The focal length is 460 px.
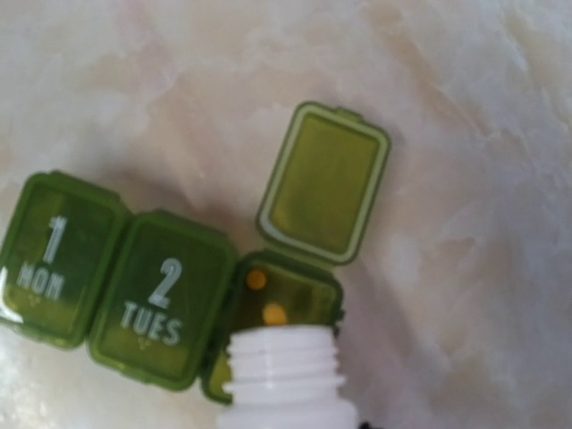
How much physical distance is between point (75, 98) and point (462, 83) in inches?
5.15

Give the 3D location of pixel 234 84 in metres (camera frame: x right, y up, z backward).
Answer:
(-0.015, 0.041, -0.141)

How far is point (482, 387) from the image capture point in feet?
0.47

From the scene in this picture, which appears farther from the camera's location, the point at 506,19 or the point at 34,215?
the point at 506,19

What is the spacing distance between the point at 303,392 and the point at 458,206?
92 mm

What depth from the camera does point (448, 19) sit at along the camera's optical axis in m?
0.15

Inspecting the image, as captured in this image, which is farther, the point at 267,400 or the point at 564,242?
the point at 564,242

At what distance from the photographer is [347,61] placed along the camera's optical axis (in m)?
0.15

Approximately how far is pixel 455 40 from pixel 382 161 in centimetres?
6.7

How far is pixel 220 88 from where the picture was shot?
14.0cm

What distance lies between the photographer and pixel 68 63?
13.4 cm

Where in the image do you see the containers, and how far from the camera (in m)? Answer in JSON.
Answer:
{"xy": [165, 299], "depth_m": 0.108}

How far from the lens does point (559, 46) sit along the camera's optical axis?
0.16 meters

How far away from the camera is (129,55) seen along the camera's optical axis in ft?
0.45

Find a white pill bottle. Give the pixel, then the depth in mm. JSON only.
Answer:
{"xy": [284, 380], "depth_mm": 86}

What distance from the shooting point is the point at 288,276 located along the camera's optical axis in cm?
11.6

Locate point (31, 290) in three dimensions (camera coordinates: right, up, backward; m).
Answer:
(-0.062, -0.019, -0.104)

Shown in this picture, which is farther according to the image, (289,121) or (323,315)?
(289,121)

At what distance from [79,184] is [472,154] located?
0.410 feet
